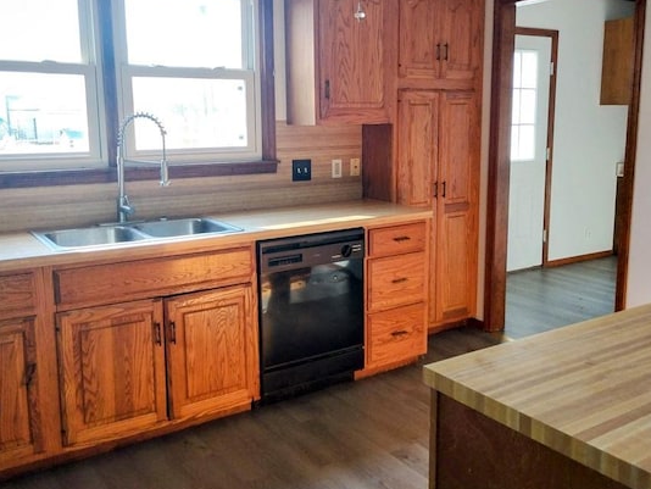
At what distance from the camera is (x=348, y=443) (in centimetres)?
275

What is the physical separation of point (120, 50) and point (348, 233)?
55.4 inches

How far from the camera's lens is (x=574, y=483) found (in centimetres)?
105

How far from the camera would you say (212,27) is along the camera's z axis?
10.9 ft

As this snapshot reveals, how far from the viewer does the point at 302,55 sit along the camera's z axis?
3.34 metres

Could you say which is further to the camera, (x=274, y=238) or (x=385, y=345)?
(x=385, y=345)

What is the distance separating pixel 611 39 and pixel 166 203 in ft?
14.6

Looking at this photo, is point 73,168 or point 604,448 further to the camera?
point 73,168

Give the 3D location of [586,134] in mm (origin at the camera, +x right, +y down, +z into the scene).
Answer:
(2397, -1006, 5782)

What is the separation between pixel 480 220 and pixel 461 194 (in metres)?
0.24

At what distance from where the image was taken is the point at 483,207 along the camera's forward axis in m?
4.08

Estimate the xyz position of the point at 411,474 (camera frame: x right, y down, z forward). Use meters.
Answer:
(0.34, 0.90, 2.51)

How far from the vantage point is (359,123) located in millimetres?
3478

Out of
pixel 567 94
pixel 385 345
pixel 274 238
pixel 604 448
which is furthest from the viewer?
pixel 567 94

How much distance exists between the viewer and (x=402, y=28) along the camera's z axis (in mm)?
3551

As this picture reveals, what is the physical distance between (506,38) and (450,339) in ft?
6.18

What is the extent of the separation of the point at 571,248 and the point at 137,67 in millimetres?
4382

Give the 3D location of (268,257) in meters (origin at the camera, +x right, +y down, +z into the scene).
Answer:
(-0.26, 0.06, 2.89)

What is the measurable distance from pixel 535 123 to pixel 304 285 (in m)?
3.30

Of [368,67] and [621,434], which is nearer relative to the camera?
[621,434]

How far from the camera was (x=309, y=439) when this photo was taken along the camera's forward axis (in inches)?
109

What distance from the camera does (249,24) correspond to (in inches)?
134

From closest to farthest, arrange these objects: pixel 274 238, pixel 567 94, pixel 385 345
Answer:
pixel 274 238 → pixel 385 345 → pixel 567 94
